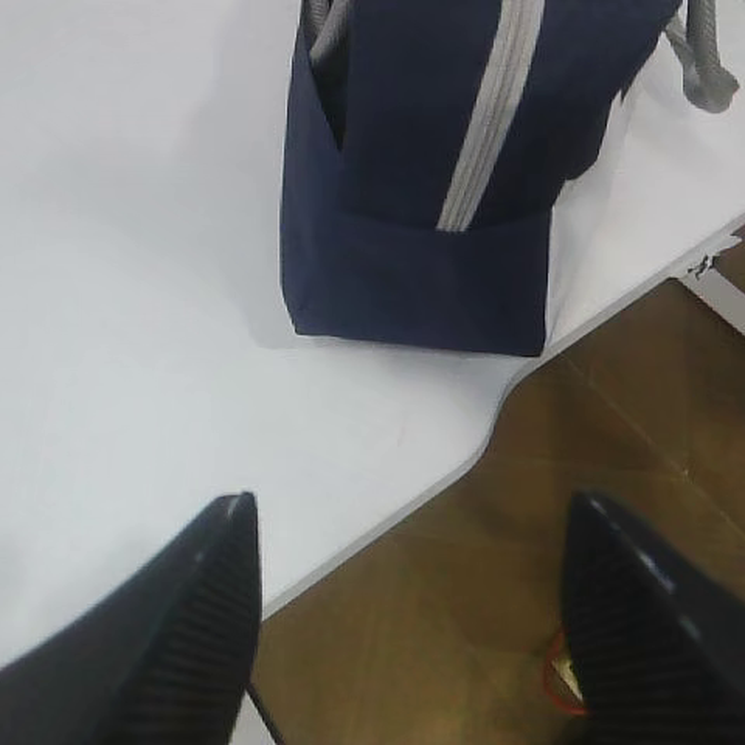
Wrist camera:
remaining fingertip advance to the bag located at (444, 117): 0.206m
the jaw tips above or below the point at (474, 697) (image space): Above
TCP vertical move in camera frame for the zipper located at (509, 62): Up
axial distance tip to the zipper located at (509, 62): 0.200m
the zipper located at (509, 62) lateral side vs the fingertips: Right
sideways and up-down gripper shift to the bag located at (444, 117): 0.014m right and 0.053m up
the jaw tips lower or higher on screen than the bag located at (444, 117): Lower
